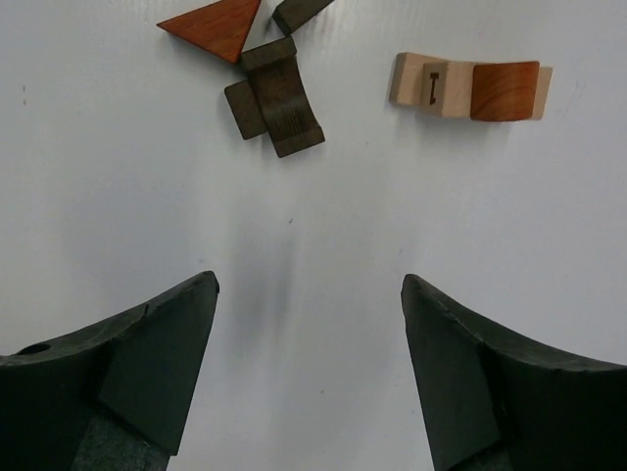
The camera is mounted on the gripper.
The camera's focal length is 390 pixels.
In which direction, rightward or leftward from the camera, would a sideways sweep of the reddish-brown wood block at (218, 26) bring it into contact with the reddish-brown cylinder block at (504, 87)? Rightward.
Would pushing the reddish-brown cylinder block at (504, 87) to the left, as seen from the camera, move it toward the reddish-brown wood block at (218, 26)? Yes.
